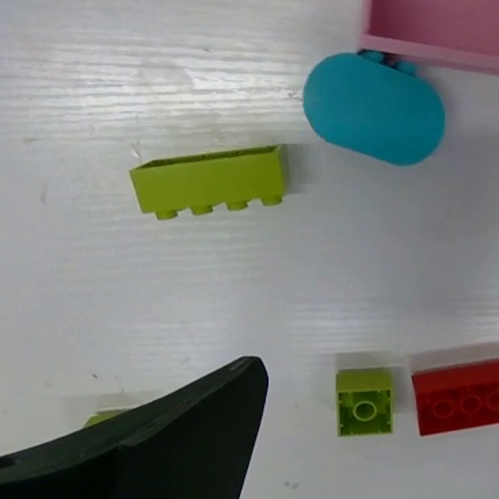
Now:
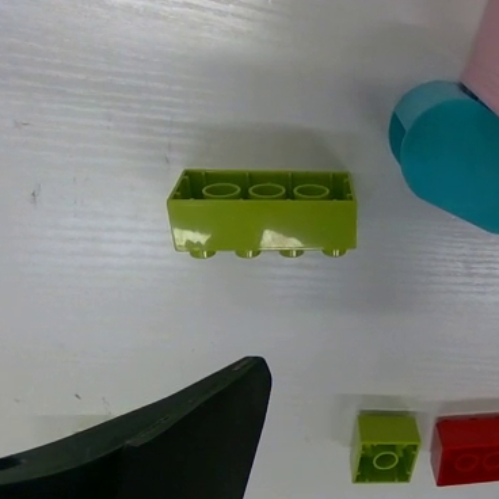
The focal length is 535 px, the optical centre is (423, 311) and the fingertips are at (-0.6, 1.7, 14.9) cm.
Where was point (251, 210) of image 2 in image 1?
[195, 171]
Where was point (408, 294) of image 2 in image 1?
[349, 236]
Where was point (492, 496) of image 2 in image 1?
[487, 453]
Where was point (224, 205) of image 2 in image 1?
[174, 169]
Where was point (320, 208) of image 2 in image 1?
[248, 161]
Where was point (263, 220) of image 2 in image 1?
[206, 178]
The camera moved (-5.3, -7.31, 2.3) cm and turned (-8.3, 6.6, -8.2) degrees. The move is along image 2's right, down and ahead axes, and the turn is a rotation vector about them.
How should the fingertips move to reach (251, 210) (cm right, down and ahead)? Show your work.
In image 1: (195, 171)
Lens distortion: small
Without the rotation = (195, 171) rotated by (8.3, -6.6, 8.2) degrees = (134, 33)
Shift in y = 33 - 210 = -177 px
Pixels from centre = 33 - 311 = -278 px
Depth = (focal length * move down - pixels from centre * move ahead) / shift = (535 * (-7.31) - (-278) * 2.3) / (-177) = (-3910.85 - (-639.4)) / (-177) = -3271.45 / (-177) = 18.5 cm
Right of the camera = (x - centre x) * depth / focal length = (251 - 423) * 18.5 / 535 = -5.9 cm
Down from the camera = (y - centre y) * depth / focal length = (210 - 311) * 18.5 / 535 = -3.5 cm
Offset = (right, down, depth) - fingertips = (-5.9, -3.5, 18.5) - (-0.6, 1.7, 14.9) = (-5.3, -5.2, 3.6) cm
Is that point where the fingertips would close? no
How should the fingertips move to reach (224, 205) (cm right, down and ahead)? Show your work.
In image 1: (174, 169)
Lens distortion: small
Without the rotation = (174, 169) rotated by (8.3, -6.6, 8.2) degrees = (109, 26)
Shift in y = 26 - 205 = -179 px
Pixels from centre = 26 - 311 = -285 px
Depth = (focal length * move down - pixels from centre * move ahead) / shift = (535 * (-7.31) - (-285) * 2.3) / (-179) = (-3910.85 - (-655.5)) / (-179) = -3255.35 / (-179) = 18.2 cm
Right of the camera = (x - centre x) * depth / focal length = (224 - 423) * 18.2 / 535 = -6.8 cm
Down from the camera = (y - centre y) * depth / focal length = (205 - 311) * 18.2 / 535 = -3.6 cm
Offset = (right, down, depth) - fingertips = (-6.8, -3.6, 18.2) - (-0.6, 1.7, 14.9) = (-6.2, -5.3, 3.3) cm
Is that point where the fingertips would close? no
